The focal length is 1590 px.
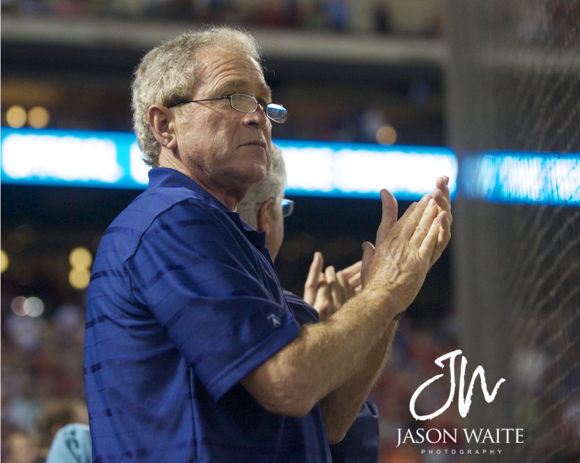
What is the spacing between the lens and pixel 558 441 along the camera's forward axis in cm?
646

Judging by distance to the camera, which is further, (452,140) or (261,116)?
(452,140)

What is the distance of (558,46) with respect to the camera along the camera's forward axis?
238 inches

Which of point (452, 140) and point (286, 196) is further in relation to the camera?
point (286, 196)

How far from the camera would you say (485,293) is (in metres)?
6.65

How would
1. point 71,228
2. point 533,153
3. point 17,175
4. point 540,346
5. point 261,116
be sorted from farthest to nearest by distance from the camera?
point 71,228 → point 17,175 → point 540,346 → point 533,153 → point 261,116

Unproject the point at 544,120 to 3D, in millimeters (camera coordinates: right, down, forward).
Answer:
(984, -429, 6137)

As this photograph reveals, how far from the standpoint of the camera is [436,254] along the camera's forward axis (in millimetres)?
3678

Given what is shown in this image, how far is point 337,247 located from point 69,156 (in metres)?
10.1

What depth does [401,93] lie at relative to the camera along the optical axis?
3547 cm

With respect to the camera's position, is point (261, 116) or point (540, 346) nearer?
point (261, 116)

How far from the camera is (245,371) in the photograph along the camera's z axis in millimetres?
2797

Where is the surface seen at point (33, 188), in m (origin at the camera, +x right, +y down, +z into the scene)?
(-4.40, -0.73, 27.22)

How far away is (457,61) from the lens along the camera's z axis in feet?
24.2

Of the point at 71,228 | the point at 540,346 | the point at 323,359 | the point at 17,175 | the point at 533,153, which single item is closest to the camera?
the point at 323,359

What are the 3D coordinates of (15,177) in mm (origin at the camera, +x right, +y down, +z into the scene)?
(-4172, -827, 24141)

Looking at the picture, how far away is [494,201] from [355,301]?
3581 millimetres

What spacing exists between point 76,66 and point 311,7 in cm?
501

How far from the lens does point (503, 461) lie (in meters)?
6.42

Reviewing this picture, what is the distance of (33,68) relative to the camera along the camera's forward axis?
32.0 m

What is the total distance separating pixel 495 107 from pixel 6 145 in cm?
1759

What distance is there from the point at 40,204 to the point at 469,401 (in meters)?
22.6

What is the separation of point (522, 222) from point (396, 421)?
1349cm
